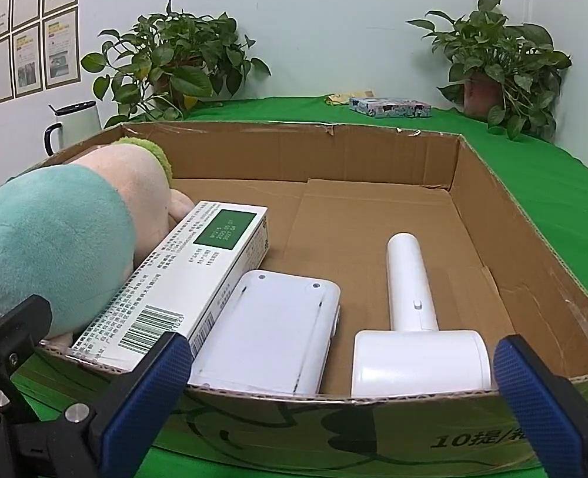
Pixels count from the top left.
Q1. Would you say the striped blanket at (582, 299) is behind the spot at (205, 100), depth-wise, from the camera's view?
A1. I don't see a striped blanket.

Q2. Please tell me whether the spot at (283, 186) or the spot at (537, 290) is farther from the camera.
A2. The spot at (283, 186) is farther.

